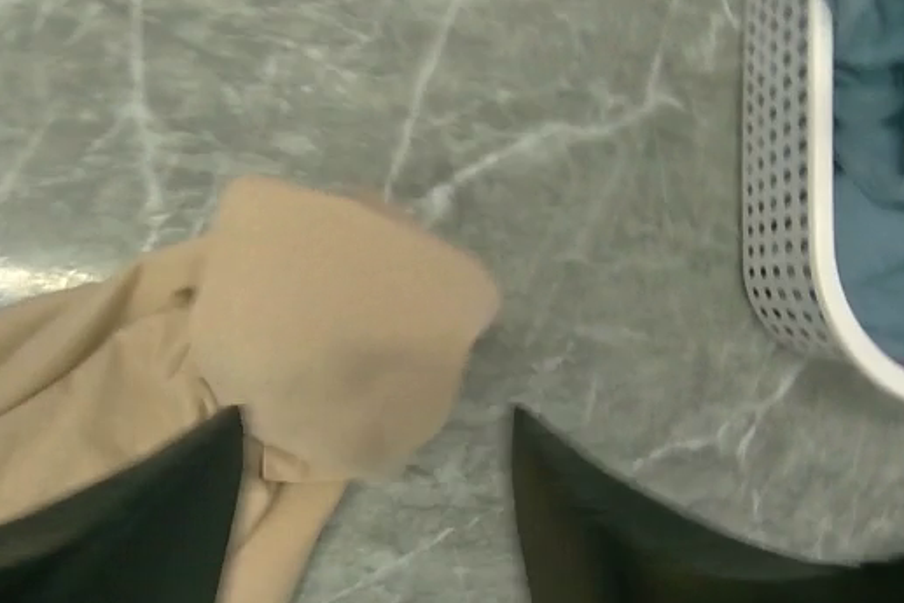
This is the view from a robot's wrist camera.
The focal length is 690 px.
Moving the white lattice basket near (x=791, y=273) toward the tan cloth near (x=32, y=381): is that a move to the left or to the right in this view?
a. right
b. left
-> b.
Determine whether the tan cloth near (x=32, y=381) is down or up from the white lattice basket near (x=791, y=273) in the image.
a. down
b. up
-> a.
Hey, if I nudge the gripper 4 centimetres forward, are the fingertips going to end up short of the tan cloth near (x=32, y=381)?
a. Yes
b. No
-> a.
